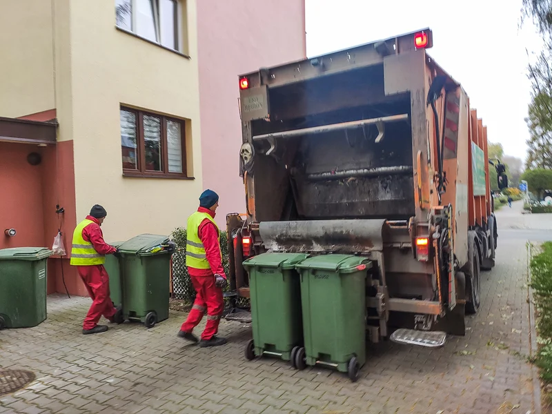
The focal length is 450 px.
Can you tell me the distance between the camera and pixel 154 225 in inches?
316

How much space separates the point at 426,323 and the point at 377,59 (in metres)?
2.42

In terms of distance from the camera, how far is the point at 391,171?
5047 mm

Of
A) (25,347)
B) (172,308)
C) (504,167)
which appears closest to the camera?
(25,347)

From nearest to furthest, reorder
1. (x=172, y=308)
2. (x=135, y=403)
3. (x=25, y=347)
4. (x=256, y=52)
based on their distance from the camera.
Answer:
(x=135, y=403) → (x=25, y=347) → (x=172, y=308) → (x=256, y=52)

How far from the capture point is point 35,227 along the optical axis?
7.02 m

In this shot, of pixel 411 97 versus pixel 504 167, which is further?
pixel 504 167

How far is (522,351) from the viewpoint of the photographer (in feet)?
14.0

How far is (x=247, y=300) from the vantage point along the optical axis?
5.35 m

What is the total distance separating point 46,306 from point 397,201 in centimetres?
465

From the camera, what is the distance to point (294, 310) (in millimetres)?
3941

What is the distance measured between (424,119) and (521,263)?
729cm

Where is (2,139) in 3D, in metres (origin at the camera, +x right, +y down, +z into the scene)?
(-3.74, -0.92, 6.15)

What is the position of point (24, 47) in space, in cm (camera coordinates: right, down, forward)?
(-415, -264, 742)

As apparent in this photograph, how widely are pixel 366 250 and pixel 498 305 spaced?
3.13 m

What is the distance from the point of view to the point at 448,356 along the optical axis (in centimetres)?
420

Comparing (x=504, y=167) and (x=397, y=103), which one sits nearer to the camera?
(x=397, y=103)

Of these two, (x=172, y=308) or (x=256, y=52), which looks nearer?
(x=172, y=308)

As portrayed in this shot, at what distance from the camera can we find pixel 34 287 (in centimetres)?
525

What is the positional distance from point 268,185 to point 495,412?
320 centimetres

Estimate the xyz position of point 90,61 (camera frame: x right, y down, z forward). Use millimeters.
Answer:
(-2916, -2286, 7074)

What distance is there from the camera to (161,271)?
5.52 meters

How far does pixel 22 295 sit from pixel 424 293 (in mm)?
4483
